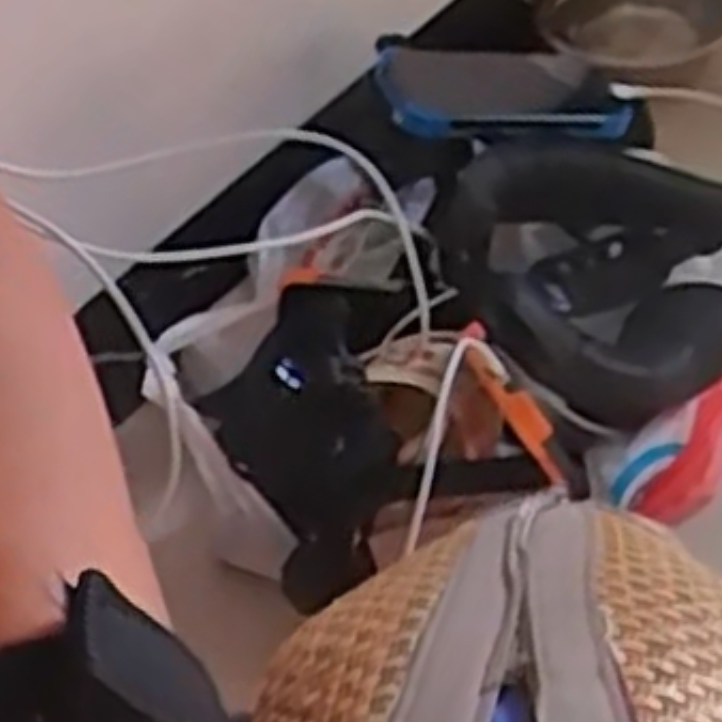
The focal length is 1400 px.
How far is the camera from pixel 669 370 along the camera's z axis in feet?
2.548

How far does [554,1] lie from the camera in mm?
1226

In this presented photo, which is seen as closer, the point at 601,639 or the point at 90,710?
the point at 90,710

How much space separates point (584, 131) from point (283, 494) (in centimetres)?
29.1

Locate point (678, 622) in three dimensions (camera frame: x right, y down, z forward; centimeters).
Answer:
(6.7, 5.5, 29.6)

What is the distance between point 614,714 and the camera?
26.1cm

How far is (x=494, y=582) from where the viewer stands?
31.0 centimetres

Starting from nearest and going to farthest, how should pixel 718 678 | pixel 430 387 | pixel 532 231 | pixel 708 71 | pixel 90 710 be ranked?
pixel 90 710
pixel 718 678
pixel 430 387
pixel 532 231
pixel 708 71

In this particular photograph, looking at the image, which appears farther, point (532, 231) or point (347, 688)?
point (532, 231)

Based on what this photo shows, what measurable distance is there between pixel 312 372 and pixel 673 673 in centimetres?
43.5

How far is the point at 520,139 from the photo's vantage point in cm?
85.5

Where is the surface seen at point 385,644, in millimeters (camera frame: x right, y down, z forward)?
(5, 60, 296)

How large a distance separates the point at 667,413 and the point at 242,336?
0.877ft

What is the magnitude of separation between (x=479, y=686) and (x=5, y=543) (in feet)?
0.335

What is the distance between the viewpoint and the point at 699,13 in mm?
1168

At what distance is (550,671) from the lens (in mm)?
270

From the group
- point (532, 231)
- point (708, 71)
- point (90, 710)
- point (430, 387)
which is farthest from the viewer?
point (708, 71)

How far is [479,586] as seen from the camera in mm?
309

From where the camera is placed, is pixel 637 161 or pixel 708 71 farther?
pixel 708 71

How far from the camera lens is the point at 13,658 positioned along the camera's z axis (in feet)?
0.663

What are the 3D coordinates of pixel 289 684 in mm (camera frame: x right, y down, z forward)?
(-16, 70, 302)

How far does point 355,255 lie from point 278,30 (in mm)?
153

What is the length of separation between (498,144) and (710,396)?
0.200m
